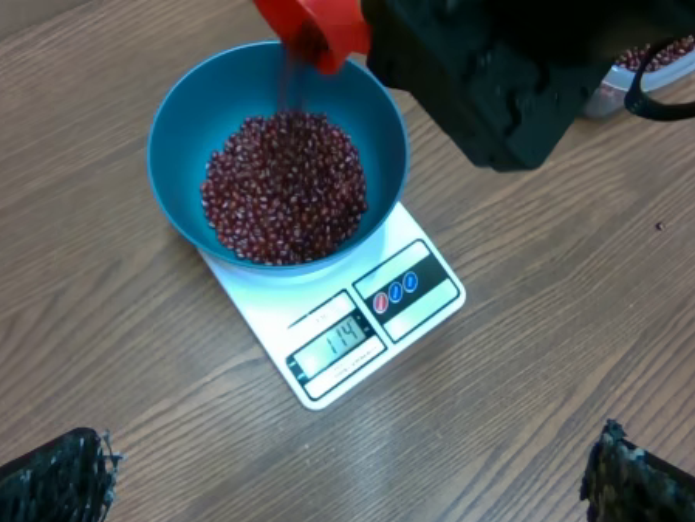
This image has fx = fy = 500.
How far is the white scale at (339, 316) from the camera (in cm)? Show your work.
True size ~ 15.2 cm
Opposite edges: (257, 337), (419, 225)
Apparent size = sqrt((419 - 257)**2 + (337 - 225)**2) = 197 px
Distance = focal length * true size / apparent size = 500 * 15.2 / 197 = 38.6 cm
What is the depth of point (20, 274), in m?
0.390
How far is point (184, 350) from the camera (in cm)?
38.0
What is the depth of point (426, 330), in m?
0.383
